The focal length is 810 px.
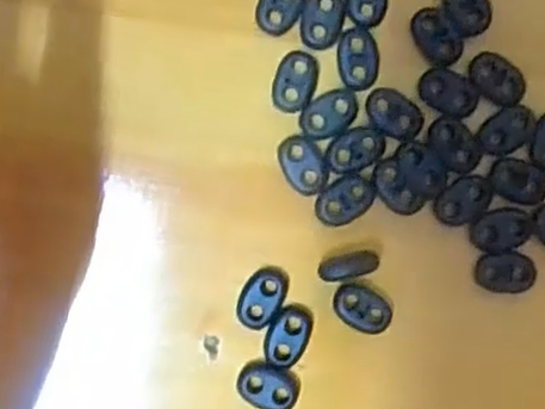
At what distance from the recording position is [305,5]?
0.29 m

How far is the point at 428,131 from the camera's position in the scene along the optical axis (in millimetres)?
292

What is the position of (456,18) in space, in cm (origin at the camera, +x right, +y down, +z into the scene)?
(6.6, -6.7, 28.8)

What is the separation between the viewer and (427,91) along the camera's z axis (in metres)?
0.29

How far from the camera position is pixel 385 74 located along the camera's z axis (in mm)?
290

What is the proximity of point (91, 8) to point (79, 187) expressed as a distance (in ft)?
0.22

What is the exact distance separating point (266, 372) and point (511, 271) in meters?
0.10

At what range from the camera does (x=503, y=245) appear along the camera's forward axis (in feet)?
0.96

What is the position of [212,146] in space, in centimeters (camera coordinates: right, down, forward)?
(-2.3, -2.2, 30.9)

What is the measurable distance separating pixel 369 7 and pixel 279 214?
8.5 centimetres

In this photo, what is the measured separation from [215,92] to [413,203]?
0.280 feet

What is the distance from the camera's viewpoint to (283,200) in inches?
12.43

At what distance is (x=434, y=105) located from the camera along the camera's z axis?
29.1 cm

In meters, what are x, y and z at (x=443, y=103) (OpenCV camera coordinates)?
(0.062, -0.037, 0.291)

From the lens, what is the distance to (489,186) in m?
0.29

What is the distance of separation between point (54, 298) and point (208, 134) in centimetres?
8.4

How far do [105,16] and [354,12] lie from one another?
0.09 meters

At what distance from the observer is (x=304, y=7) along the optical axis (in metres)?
0.29
